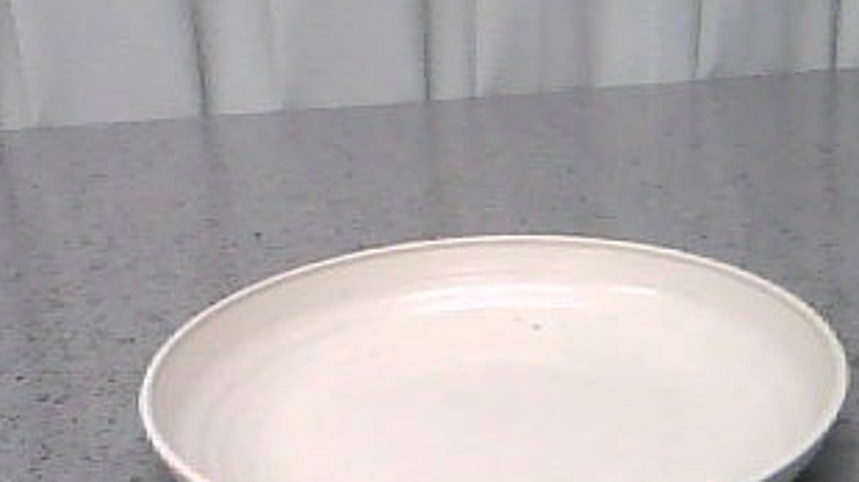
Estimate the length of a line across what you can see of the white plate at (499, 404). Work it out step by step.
True size ≈ 18.5 cm
Edge pixels: (139, 400), (840, 408)
Apparent size = √((840 - 139)² + (408 - 400)²) = 701 px
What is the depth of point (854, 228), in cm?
55.8
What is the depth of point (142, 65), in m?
0.783
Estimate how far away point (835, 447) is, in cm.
38.9
